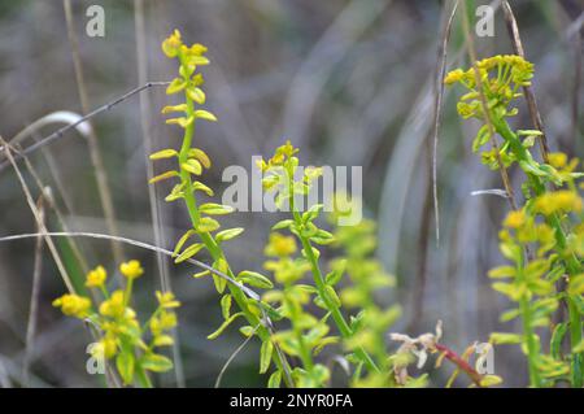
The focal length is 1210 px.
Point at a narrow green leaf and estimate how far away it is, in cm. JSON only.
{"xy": [225, 325], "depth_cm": 49.8}
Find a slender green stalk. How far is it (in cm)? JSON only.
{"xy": [212, 242], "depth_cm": 51.7}
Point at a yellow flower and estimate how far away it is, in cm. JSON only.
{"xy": [73, 305], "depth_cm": 45.9}
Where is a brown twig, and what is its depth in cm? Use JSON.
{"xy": [460, 364], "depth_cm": 49.5}
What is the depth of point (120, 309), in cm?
47.0
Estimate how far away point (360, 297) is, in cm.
40.7
